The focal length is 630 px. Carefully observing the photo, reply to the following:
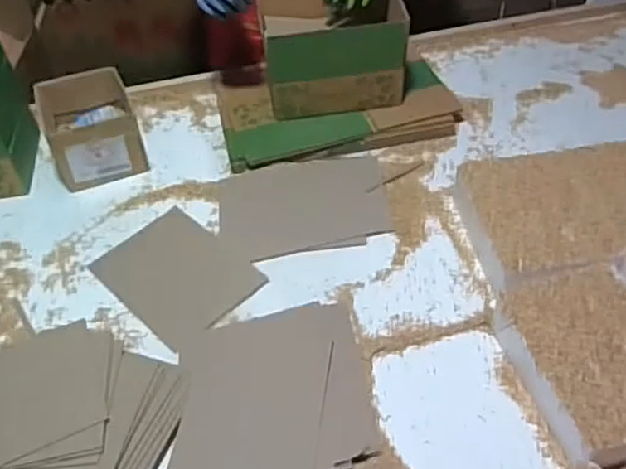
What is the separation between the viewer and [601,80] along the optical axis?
1.318 meters

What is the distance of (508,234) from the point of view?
3.036 ft

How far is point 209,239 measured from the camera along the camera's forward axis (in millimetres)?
1046

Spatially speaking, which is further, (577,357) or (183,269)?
(183,269)

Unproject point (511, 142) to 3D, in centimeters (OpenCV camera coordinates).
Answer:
(38.0, -17.7, 119.7)

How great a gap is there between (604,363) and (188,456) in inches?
20.76

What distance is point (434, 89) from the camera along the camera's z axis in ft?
4.109

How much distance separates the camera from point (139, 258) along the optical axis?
1031 millimetres

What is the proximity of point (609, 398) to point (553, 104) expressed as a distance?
0.722m

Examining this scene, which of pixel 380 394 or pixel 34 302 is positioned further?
pixel 34 302

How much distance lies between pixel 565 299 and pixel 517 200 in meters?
0.192

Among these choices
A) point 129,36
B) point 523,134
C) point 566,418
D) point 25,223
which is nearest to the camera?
point 566,418

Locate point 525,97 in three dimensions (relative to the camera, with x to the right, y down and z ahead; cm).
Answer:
(44.0, -28.4, 129.1)

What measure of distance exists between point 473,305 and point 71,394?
0.566 m

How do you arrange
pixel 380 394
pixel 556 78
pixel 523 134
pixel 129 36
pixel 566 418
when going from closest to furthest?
pixel 566 418
pixel 380 394
pixel 523 134
pixel 556 78
pixel 129 36

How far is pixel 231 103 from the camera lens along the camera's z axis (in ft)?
4.076

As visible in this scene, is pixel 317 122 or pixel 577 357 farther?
pixel 317 122

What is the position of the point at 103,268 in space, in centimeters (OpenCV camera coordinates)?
(-33.1, 5.4, 101.8)

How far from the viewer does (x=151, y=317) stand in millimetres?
944

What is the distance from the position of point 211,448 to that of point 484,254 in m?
0.508

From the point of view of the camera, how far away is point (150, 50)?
75.64 inches

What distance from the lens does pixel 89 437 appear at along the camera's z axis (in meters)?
0.772

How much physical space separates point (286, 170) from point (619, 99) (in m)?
0.711
